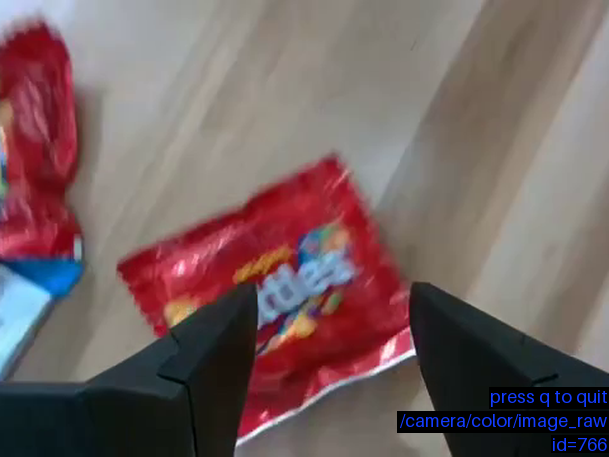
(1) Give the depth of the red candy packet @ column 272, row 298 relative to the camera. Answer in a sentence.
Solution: I'd say 0.134 metres.
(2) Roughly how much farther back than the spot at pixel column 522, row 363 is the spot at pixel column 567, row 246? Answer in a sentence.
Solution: Depth difference is 0.085 metres.
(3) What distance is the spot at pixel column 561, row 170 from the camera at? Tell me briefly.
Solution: Around 0.153 metres.
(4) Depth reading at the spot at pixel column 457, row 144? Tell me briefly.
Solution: Estimated at 0.152 metres.
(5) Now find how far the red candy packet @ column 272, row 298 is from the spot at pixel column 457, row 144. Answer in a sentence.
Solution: I'd say 0.088 metres.
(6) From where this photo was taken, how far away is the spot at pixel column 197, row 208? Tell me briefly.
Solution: Around 0.145 metres.
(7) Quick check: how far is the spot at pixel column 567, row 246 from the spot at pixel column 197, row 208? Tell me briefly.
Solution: Approximately 0.135 metres.
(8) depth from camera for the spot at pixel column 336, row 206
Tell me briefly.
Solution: Depth: 0.139 metres.
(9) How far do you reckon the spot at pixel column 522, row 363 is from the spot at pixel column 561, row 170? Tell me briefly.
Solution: Roughly 0.115 metres.
